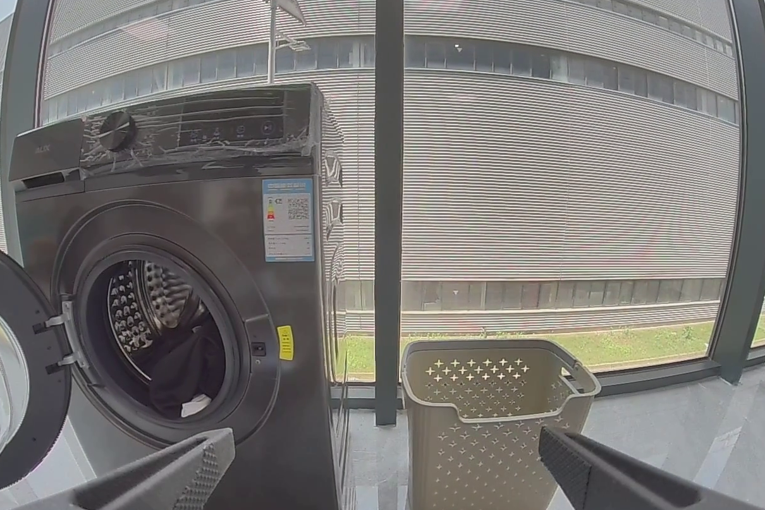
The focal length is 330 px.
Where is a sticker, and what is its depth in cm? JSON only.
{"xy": [288, 225], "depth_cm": 42.1}
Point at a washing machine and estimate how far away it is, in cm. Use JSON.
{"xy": [149, 330], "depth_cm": 53.7}
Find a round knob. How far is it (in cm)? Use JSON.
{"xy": [119, 128], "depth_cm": 36.7}
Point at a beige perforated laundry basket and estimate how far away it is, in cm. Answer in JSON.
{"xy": [478, 397], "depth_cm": 77.5}
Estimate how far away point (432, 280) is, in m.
0.969
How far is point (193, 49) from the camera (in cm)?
86.1
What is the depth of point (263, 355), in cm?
46.6
